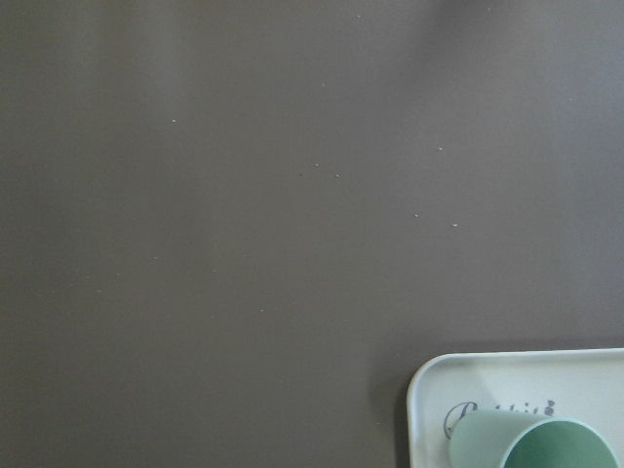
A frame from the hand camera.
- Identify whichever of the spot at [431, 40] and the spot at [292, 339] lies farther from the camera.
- The spot at [431, 40]
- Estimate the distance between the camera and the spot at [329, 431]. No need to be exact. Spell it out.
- Thirty-one centimetres
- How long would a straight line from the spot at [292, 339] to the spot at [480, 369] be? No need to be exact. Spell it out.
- Fourteen centimetres
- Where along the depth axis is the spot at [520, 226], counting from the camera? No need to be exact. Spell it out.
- Thirty-six centimetres
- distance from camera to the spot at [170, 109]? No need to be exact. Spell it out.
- Thirty-three centimetres
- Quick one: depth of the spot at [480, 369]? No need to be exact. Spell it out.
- Thirty-three centimetres
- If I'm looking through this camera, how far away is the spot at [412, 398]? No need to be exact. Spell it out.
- Thirty-one centimetres
